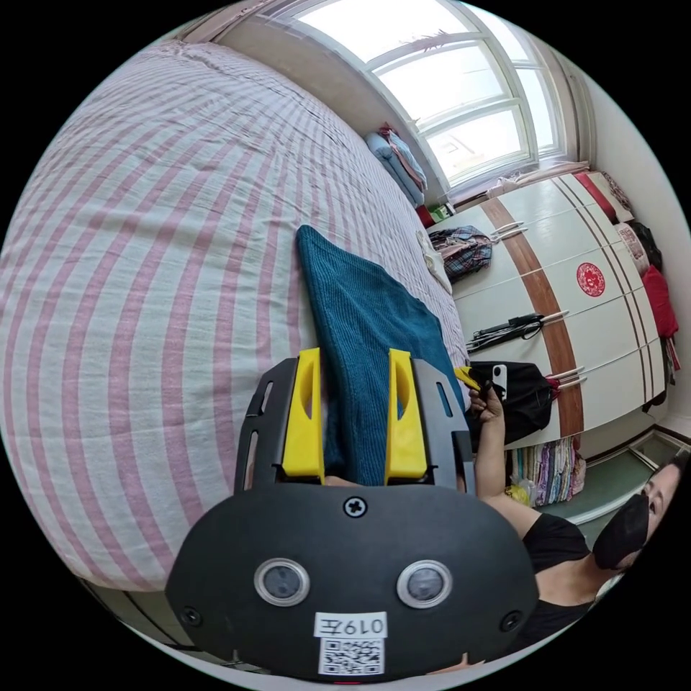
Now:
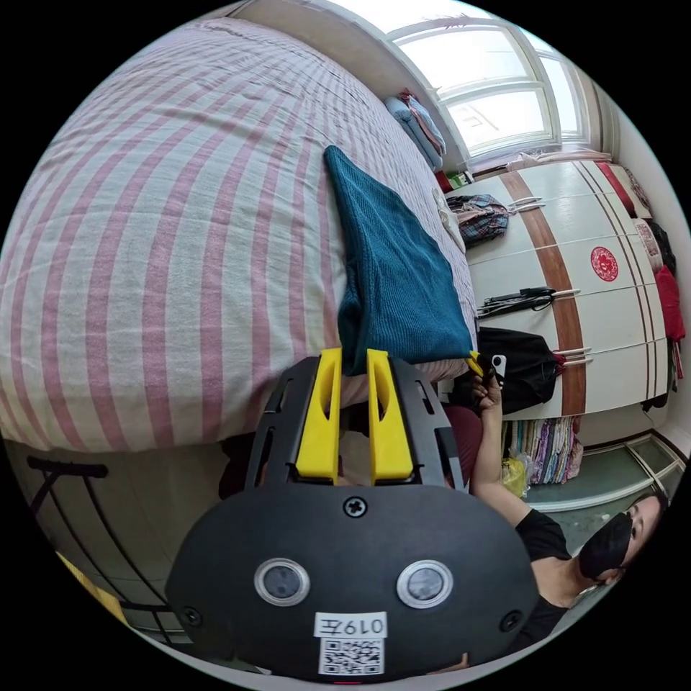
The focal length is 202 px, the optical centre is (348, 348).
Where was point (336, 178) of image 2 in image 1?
[310, 280]
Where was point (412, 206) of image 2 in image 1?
[397, 268]
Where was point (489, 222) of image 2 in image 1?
[473, 254]
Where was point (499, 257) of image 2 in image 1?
[485, 288]
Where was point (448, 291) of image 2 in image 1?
[437, 354]
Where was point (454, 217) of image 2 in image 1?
[439, 256]
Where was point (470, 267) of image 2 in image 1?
[457, 304]
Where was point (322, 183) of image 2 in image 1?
[293, 289]
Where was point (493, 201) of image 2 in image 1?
[475, 232]
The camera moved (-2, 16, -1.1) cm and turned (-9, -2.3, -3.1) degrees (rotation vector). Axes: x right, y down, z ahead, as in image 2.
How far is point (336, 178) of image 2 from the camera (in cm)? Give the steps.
Same point in image 1: (310, 280)
Lens distortion: too large to triangulate
Depth by eye ~ 30.1 cm
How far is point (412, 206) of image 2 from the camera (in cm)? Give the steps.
Same point in image 1: (397, 268)
Lens distortion: too large to triangulate
Depth by eye ~ 66.9 cm
